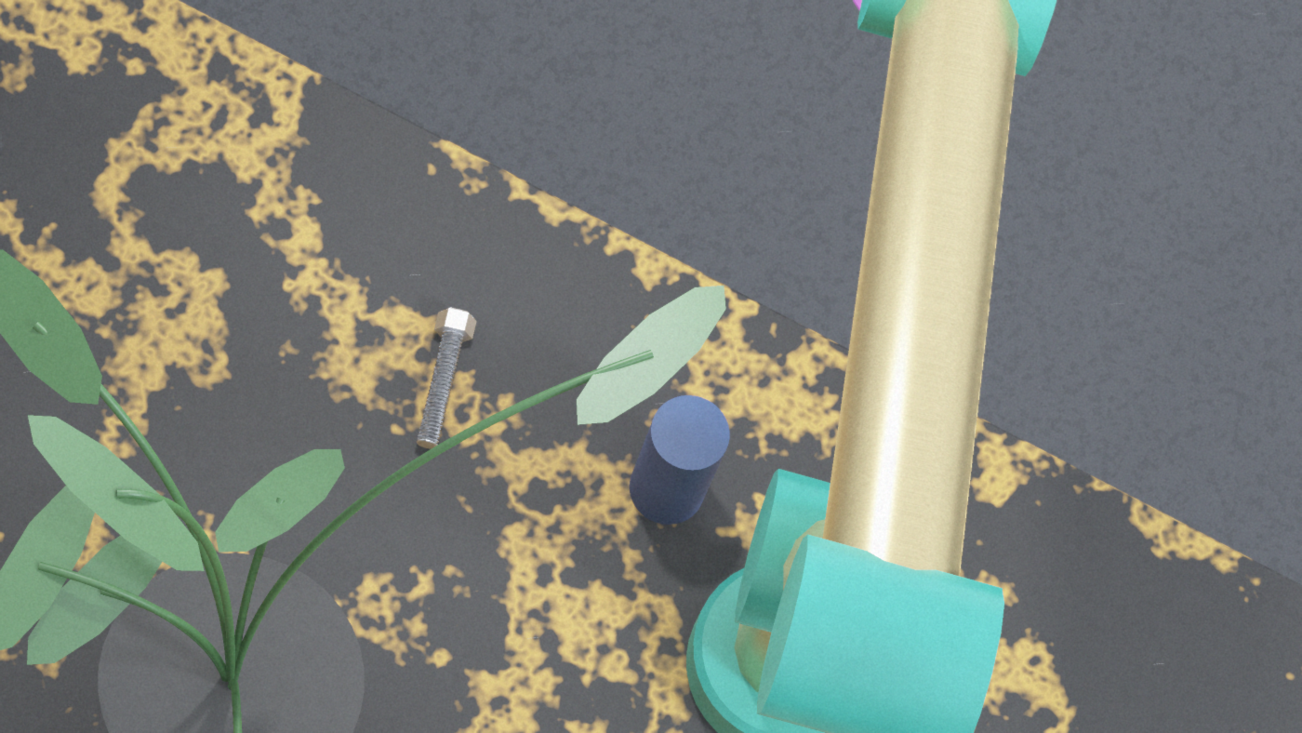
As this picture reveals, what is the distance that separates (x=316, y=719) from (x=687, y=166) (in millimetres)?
1234

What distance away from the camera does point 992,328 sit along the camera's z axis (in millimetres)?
2856

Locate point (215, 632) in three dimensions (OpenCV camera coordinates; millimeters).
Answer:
(-215, 131, 1710)

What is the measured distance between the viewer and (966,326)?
1.533 m

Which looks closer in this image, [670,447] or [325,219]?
[670,447]

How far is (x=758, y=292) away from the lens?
2.840m

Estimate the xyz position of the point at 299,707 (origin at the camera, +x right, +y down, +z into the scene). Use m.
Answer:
(-0.172, 0.167, 1.702)

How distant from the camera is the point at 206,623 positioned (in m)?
1.711

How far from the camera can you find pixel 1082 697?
188.3cm

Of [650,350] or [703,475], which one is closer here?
[650,350]

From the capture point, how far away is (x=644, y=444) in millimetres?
1838

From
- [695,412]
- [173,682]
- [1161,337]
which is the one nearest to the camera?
[173,682]

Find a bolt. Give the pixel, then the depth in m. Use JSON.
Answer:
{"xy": [452, 339], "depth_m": 1.894}

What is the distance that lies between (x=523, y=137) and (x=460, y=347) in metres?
0.971

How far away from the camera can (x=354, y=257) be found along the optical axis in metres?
1.919

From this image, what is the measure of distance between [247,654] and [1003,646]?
429mm

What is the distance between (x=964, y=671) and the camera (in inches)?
55.87

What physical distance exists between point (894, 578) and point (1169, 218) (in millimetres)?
1532
